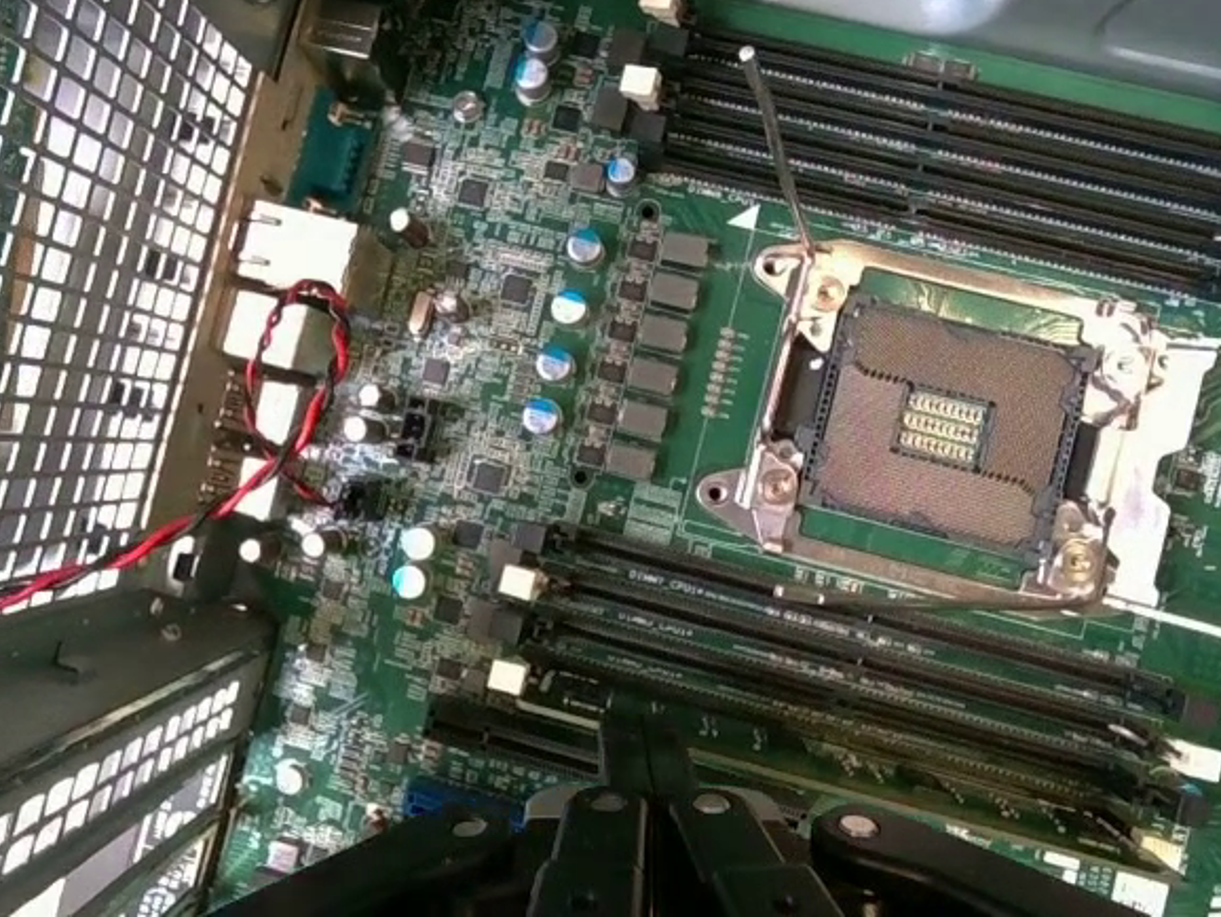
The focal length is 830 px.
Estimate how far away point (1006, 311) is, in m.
0.20
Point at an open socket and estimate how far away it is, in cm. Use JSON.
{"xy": [949, 421], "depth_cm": 19.6}
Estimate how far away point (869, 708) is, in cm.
19.2
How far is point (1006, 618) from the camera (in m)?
0.19
